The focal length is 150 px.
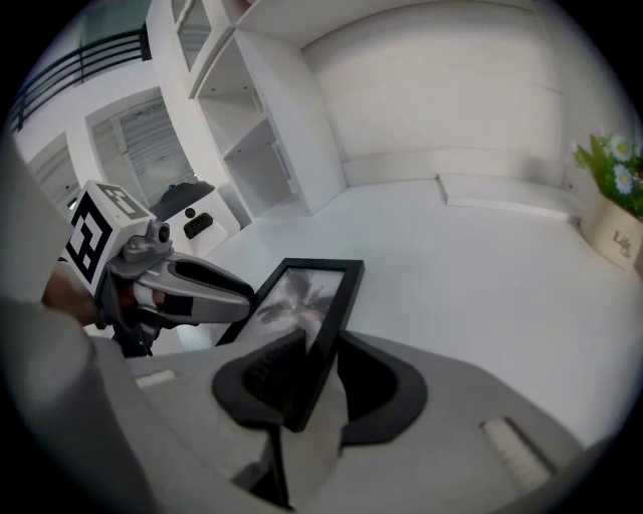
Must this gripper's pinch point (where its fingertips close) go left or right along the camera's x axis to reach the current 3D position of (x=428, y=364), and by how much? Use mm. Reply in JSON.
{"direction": "right", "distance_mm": 56}

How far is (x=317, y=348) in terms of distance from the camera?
11.4 centimetres

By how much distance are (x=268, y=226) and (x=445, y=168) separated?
0.534 m

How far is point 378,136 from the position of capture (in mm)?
365

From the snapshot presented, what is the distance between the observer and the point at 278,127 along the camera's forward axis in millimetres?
257

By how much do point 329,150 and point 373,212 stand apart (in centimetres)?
27.5

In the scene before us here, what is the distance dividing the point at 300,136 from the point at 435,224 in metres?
0.347

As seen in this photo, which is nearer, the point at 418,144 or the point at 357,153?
the point at 418,144

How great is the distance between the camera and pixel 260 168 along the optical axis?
20.26 inches

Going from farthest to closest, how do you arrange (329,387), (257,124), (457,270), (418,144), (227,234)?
(227,234) → (418,144) → (257,124) → (457,270) → (329,387)

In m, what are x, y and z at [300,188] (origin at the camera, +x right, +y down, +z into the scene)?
(-0.048, -0.158, 0.335)

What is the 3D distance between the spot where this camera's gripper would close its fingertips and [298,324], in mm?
31

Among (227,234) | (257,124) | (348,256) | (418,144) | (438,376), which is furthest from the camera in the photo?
(227,234)

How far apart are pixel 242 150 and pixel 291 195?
280mm

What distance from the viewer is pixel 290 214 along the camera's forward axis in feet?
1.426

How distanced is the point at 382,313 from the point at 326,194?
0.369 meters

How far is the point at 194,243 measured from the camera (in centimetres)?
65.0

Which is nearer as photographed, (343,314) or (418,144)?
(343,314)

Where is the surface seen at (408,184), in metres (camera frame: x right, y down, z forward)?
(0.241, -0.197, 0.362)

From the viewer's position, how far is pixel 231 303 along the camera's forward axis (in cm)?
12.1

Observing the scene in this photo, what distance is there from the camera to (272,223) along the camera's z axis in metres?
0.435

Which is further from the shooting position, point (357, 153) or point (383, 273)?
point (357, 153)

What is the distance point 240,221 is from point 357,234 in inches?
40.69

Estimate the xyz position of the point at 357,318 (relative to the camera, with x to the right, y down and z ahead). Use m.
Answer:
(0.032, 0.057, 0.128)

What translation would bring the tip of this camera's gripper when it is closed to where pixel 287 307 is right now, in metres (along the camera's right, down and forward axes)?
(-0.027, 0.000, 0.040)

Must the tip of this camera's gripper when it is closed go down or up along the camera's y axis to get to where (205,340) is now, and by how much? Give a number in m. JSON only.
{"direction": "down", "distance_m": 0.062}

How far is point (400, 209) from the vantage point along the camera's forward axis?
0.261 meters
